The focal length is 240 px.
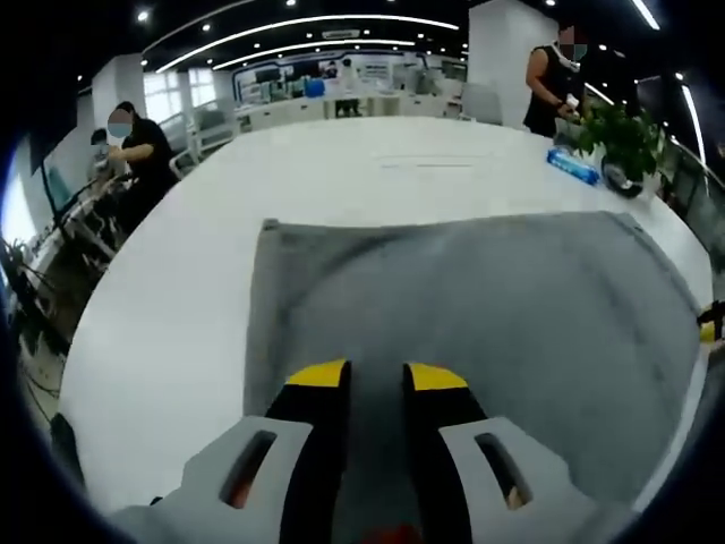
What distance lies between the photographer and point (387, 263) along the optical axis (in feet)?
0.649

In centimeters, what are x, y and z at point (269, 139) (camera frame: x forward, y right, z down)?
(60.2, -30.7, -37.0)

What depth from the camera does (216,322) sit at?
15.5cm

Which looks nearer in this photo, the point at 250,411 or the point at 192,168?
the point at 250,411

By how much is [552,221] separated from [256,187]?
0.436 m

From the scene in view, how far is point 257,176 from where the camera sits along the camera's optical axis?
0.372m

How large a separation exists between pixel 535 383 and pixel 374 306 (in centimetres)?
12.4

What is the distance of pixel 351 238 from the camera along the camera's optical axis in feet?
0.734

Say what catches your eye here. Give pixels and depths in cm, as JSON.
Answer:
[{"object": "grey towel", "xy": [453, 317], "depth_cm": 15.7}, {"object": "white table", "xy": [340, 170], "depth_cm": 36.3}]

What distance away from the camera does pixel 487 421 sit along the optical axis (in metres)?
0.060

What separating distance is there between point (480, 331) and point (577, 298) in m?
0.117

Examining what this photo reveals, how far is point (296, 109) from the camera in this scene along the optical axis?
1883mm

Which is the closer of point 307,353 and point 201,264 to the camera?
point 307,353

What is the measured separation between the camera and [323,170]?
364 mm

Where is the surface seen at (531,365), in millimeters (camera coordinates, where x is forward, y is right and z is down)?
(124, 107, 67)

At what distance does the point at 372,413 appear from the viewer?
11.1 cm

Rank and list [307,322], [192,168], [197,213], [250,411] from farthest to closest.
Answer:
[192,168] → [197,213] → [307,322] → [250,411]

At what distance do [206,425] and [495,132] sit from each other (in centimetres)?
103.8
